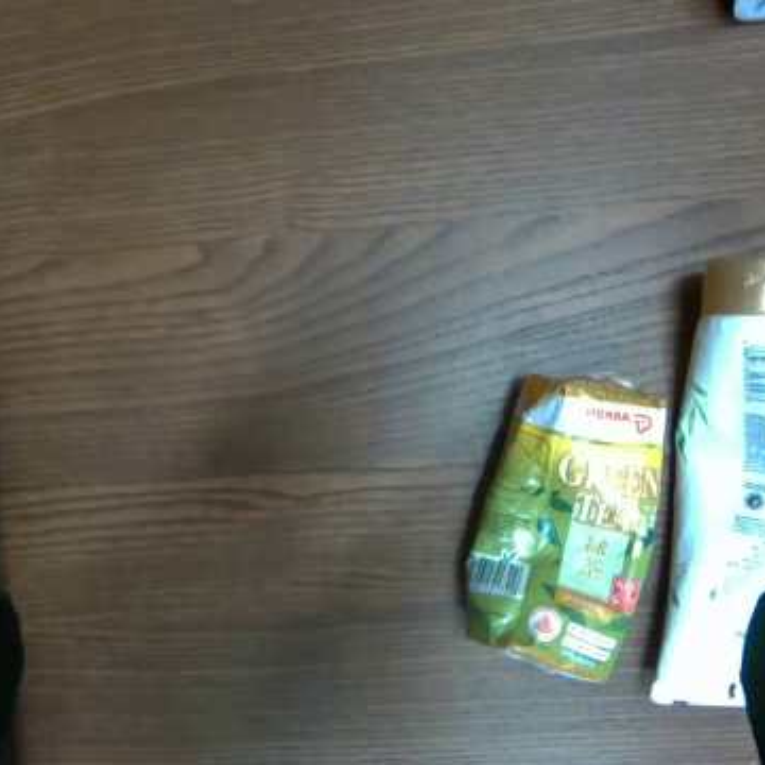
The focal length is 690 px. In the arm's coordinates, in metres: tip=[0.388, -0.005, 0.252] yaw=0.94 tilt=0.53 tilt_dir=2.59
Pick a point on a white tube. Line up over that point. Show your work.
White tube: at (746, 436)
Spot straight below the gripper: (388, 489)
Error right in the image ≈ 0.161 m
Error up in the image ≈ 0.029 m
Image right, in the arm's axes = (cos(yaw), sin(yaw)) = (cos(0.94), sin(0.94)) = (0.590, 0.808)
Image up, in the arm's axes = (-sin(yaw), cos(yaw)) = (-0.808, 0.590)
Move = error right · image right + error up · image up = 0.161 · (0.590, 0.808) + 0.029 · (-0.808, 0.590) = (0.072, 0.147) m
Target = tip + move = (0.388, -0.005) + (0.072, 0.147) = (0.460, 0.142) m
Distance to move = √(0.072² + 0.147²) = 0.164 m
Lined up to begin with (within 0.02 m)? 0.164 ≥ 0.02, so no
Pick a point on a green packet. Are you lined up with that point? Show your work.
Green packet: at (559, 559)
Spot straight below the gripper: (388, 489)
Error right in the image ≈ 0.078 m
Error up in the image ≈ -0.029 m
Image right, in the arm's axes = (cos(yaw), sin(yaw)) = (cos(0.94), sin(0.94)) = (0.590, 0.808)
Image up, in the arm's axes = (-sin(yaw), cos(yaw)) = (-0.808, 0.590)
Move = error right · image right + error up · image up = 0.078 · (0.590, 0.808) + (-0.029) · (-0.808, 0.590) = (0.069, 0.046) m
Target = tip + move = (0.388, -0.005) + (0.069, 0.046) = (0.457, 0.041) m
Distance to move = √(0.069² + 0.046²) = 0.083 m
Lined up (within 0.02 m)? 0.083 ≥ 0.02, so no
